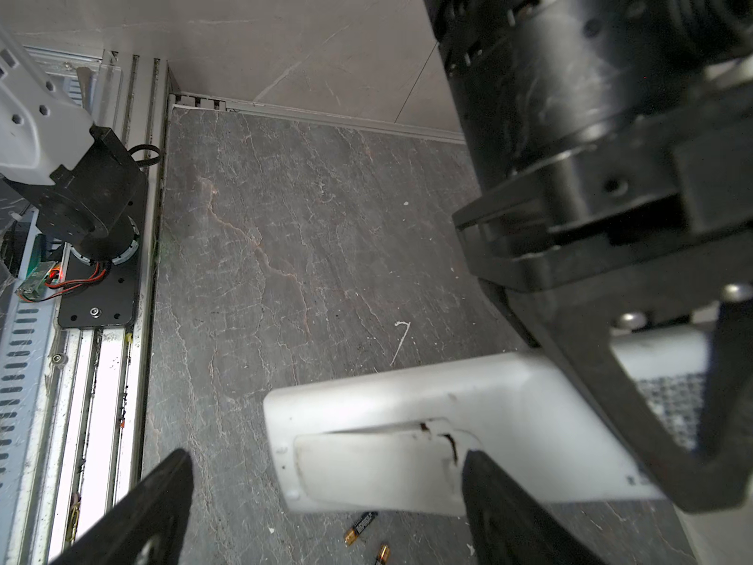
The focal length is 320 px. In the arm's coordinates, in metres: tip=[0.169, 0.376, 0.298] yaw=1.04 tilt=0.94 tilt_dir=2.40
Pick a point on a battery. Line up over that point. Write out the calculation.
Battery: at (363, 522)
Where the gripper would land: (302, 458)
Offset right in the picture ~ 0.125 m
Offset up in the picture ~ -0.069 m
Picture right, in the arm's axes = (cos(yaw), sin(yaw)) = (cos(1.04), sin(1.04)) = (0.506, 0.862)
Picture up, in the arm's axes = (-sin(yaw), cos(yaw)) = (-0.862, 0.506)
Move = offset right * picture right + offset up * picture up = 0.125 * (0.506, 0.862) + (-0.069) * (-0.862, 0.506) = (0.123, 0.073) m
Target = tip + move = (0.169, 0.376) + (0.123, 0.073) = (0.292, 0.449) m
Length of the move = sqrt(0.123**2 + 0.073**2) = 0.143 m
Lined up to begin with (within 0.02 m)? 0.143 >= 0.02, so no
